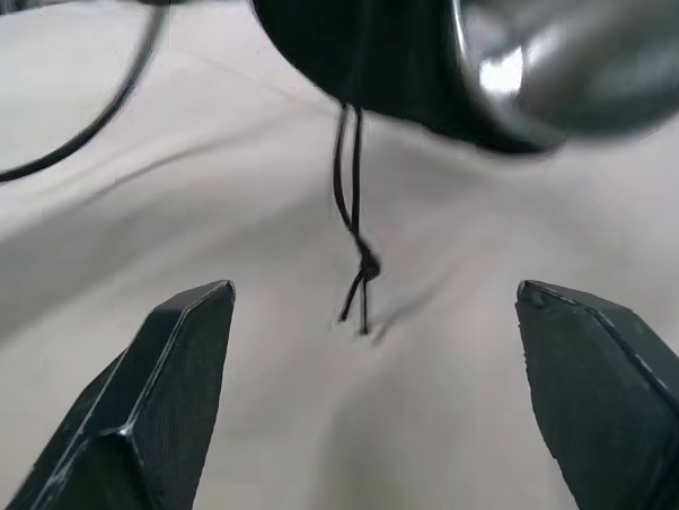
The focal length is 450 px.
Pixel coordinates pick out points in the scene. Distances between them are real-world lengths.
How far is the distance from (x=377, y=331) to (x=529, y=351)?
7.9 centimetres

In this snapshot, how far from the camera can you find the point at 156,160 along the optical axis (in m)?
0.268

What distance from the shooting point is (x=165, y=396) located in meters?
0.064

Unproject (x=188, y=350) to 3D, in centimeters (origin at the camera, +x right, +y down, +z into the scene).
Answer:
(-2.5, 1.6, 7.3)

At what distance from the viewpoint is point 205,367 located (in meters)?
0.082

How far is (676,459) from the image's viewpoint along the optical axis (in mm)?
59

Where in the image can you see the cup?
(567, 45)

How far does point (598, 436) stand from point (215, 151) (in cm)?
25.7

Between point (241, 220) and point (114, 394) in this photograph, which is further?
point (241, 220)

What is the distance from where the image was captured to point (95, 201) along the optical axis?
0.240 meters

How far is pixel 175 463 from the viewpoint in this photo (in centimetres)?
6.6

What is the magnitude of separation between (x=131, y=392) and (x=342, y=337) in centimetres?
11.0

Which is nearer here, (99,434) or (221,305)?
(99,434)

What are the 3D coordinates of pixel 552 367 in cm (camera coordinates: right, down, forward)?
(3.9, 2.1, 8.3)

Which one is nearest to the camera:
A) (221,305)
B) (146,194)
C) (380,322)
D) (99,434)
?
(99,434)

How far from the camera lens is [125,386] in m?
0.061

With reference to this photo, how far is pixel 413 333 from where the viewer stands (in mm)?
169
